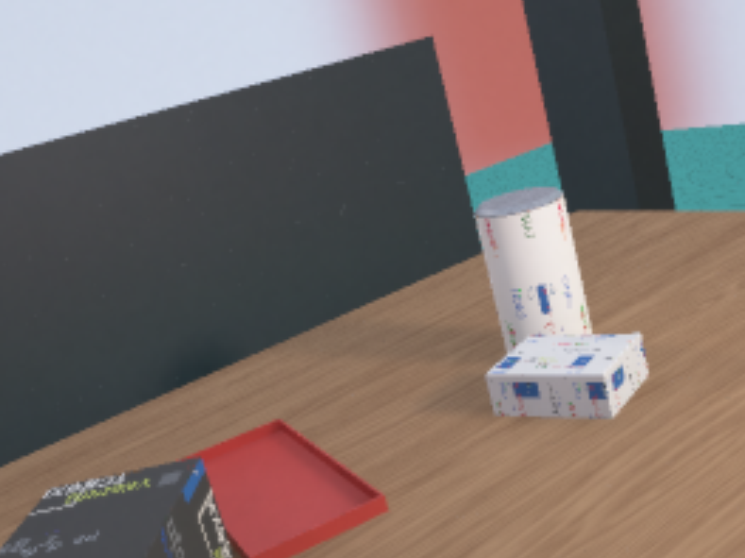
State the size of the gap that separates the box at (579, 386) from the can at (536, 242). 1.5 cm
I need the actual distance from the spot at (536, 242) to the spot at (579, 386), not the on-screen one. 12.6 cm
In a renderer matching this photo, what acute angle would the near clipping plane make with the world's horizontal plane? 76 degrees
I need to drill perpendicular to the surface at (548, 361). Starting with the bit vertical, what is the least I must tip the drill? 1 degree
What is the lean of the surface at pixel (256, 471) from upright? 90 degrees
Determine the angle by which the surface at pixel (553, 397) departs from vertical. 0 degrees
